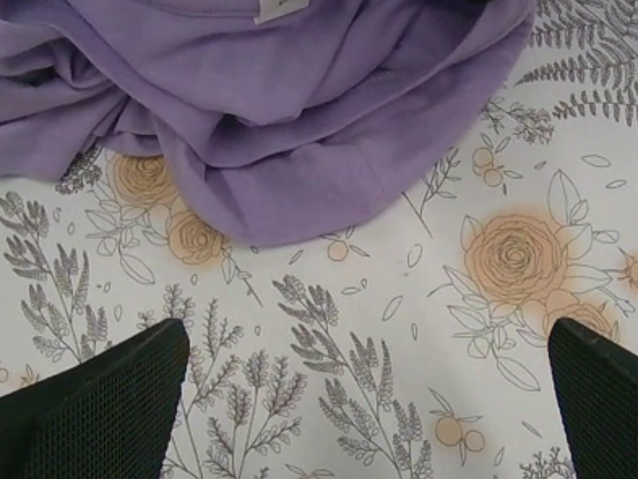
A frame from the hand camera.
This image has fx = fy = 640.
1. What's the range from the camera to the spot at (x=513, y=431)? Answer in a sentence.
From the lens, the spot at (x=513, y=431) is about 249mm away.
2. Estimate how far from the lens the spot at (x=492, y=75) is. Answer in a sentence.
The camera sees the spot at (x=492, y=75) at a depth of 282mm.
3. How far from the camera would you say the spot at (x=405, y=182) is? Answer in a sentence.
From where the picture was taken, the spot at (x=405, y=182) is about 273mm away.
